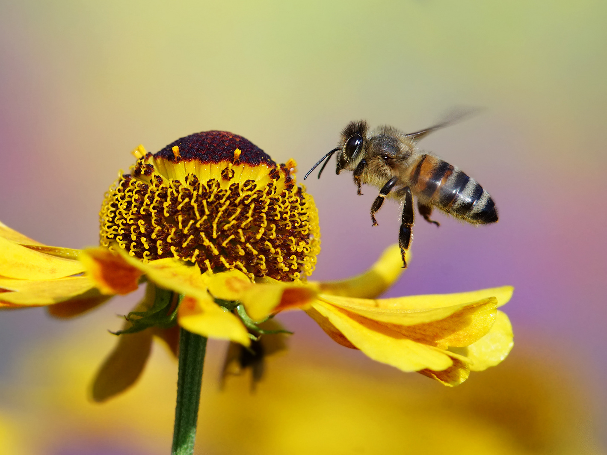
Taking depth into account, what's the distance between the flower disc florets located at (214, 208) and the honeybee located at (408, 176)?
About 2.1 centimetres

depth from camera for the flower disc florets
About 6.3 centimetres

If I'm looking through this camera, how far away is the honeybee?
About 7.7 centimetres

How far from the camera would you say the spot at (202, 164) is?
About 6.4 centimetres

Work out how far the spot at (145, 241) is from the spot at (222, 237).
About 0.5 centimetres

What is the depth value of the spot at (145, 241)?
About 6.3 centimetres

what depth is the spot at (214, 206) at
About 6.3 centimetres

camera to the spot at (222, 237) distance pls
About 6.2 centimetres

